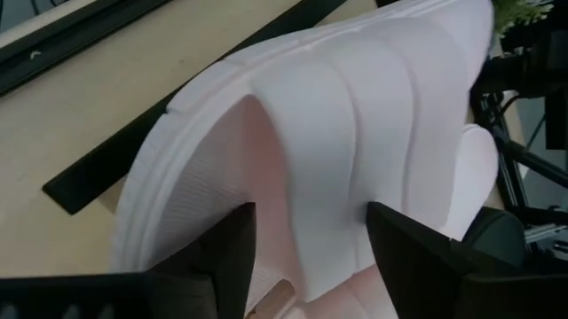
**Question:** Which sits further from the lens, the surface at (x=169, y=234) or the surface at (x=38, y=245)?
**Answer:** The surface at (x=38, y=245).

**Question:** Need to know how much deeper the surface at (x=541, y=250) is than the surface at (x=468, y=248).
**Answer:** 69.1 cm.

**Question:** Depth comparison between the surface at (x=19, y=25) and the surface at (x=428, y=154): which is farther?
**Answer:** The surface at (x=19, y=25).

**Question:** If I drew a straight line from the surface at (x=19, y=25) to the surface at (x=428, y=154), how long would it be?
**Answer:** 26.5 cm.

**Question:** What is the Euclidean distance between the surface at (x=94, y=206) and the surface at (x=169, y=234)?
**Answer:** 18.8 cm.

